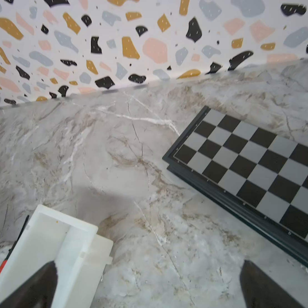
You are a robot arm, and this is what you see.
### How far must the end effector move forward until its tips are level with the bin near (48, 245)? A rough figure will do.
The bin near (48, 245) is 16cm ahead.

### How much approach distance remains between the fingertips and the black-and-grey chequered board near (276, 173)? A rough figure will do.
16cm in the pointing direction.

### Does the black-and-grey chequered board near (276, 173) lie left or right of the jaws?
The answer is right.

### Left or right: where is the bin near (48, 245) relative to the jaws?
Left!

